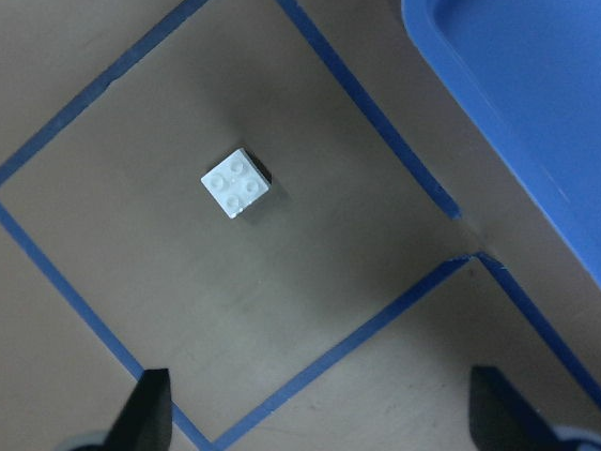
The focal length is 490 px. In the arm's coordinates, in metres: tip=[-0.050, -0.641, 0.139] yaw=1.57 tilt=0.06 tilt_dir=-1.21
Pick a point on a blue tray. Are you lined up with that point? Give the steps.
Blue tray: at (514, 17)
Spot straight below the gripper: (318, 258)
Error right in the image ≈ 0.112 m
Error up in the image ≈ 0.141 m
Image right, in the arm's axes = (cos(yaw), sin(yaw)) = (cos(1.57), sin(1.57)) = (0.001, 1.000)
Image up, in the arm's axes = (-sin(yaw), cos(yaw)) = (-1.000, 0.001)
Move = error right * image right + error up * image up = 0.112 * (0.001, 1.000) + 0.141 * (-1.000, 0.001) = (-0.141, 0.112) m
Target = tip + move = (-0.050, -0.641) + (-0.141, 0.112) = (-0.191, -0.529) m
Length of the move = sqrt((-0.141)^2 + 0.112^2) = 0.180 m
Lined up (within 0.02 m)? 0.180 >= 0.02, so no
